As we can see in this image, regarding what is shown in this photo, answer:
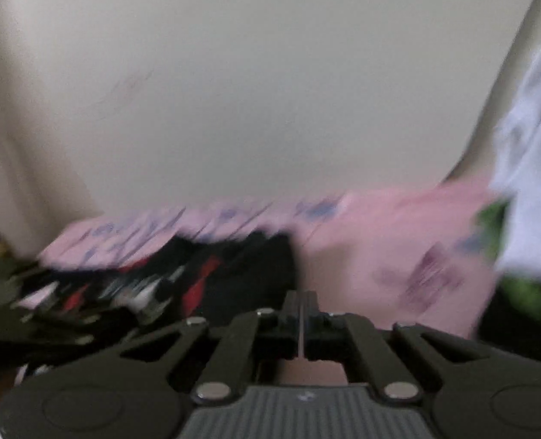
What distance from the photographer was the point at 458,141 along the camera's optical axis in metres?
0.32

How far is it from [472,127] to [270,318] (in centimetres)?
33.3

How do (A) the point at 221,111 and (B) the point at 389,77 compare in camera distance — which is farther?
(A) the point at 221,111

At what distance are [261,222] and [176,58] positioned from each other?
0.25 m

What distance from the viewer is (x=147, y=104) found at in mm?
431

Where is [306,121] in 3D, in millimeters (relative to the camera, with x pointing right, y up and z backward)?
(42, 119, -376)

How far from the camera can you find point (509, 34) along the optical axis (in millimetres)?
217

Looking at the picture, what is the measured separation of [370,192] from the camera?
1.263ft

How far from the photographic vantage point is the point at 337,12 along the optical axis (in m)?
0.28

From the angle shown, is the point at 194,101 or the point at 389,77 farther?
the point at 194,101

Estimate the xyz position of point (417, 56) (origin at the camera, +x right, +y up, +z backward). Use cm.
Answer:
(14.8, 17.2, -27.8)

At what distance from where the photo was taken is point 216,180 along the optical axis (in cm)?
48.5

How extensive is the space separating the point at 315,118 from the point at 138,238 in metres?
0.34

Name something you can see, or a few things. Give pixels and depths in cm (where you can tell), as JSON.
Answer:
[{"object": "pink sheet", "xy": [385, 252], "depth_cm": 29.7}, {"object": "garment", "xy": [213, 274]}]

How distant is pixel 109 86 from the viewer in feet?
1.41

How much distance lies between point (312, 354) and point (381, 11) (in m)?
0.32

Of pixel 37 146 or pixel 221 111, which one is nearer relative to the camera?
pixel 221 111

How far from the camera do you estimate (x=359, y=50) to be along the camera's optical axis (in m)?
0.30
